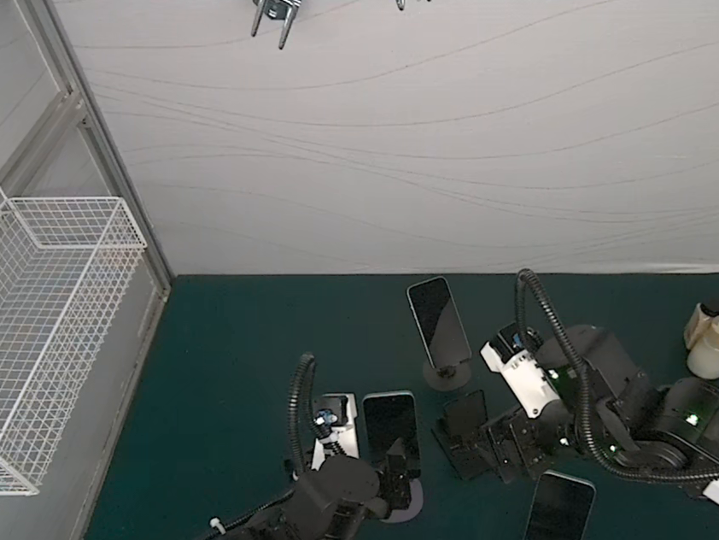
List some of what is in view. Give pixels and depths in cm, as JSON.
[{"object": "white salt shaker beige cap", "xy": [710, 359], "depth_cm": 106.3}, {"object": "black phone", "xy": [436, 308], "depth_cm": 103.9}, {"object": "black phone", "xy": [560, 534], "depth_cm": 78.6}, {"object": "black round stand back", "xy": [441, 378], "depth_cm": 110.1}]
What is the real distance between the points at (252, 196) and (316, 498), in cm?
74.2
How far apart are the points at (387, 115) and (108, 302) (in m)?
0.499
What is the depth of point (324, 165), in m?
1.075
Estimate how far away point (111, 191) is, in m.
1.076
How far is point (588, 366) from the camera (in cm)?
50.8
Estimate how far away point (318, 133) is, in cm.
103.0
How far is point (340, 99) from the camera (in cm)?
97.4
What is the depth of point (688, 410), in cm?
49.6
